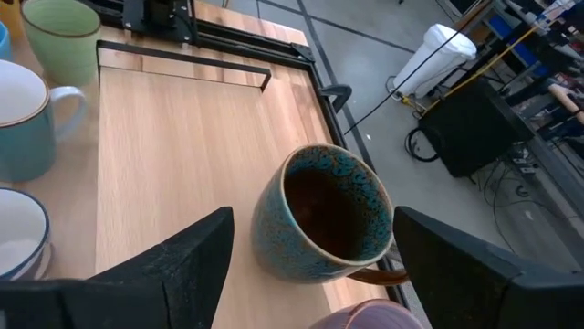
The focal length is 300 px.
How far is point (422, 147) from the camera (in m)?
2.388
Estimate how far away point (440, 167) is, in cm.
241.3
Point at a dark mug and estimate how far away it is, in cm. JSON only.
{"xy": [323, 211], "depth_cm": 28.9}
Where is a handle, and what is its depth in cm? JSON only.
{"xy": [61, 91], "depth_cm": 34.2}
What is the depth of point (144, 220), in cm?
26.2
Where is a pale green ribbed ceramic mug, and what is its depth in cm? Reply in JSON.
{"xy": [61, 22], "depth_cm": 42.1}
